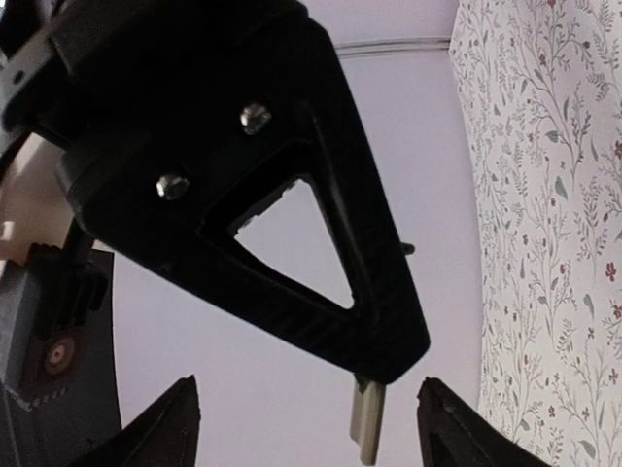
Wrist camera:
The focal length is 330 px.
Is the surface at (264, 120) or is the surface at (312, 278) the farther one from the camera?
surface at (312, 278)
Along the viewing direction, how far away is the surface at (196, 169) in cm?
5.9
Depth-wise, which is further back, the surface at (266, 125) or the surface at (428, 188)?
surface at (428, 188)
